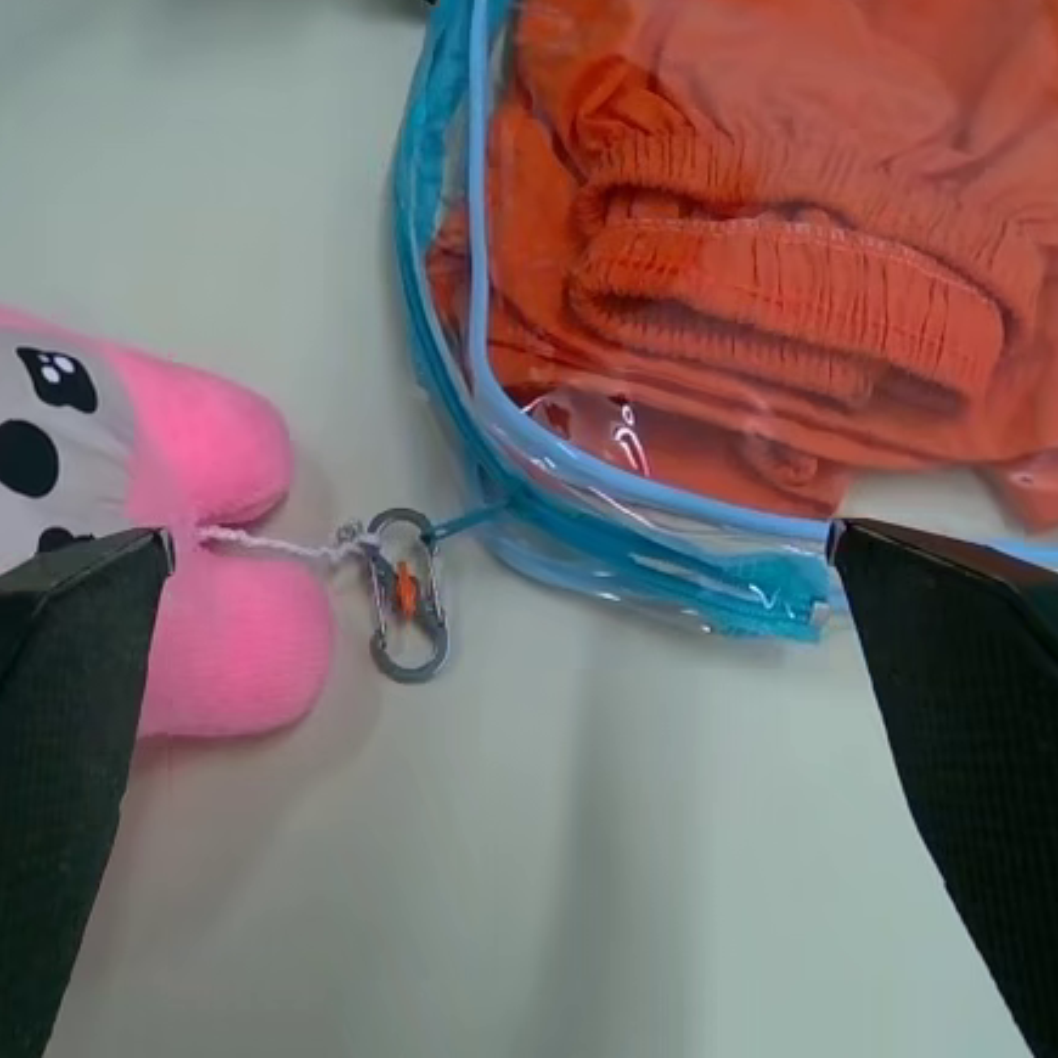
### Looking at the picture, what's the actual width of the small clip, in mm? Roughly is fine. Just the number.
12

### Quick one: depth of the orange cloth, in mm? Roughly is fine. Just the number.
203

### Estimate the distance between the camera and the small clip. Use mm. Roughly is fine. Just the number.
182

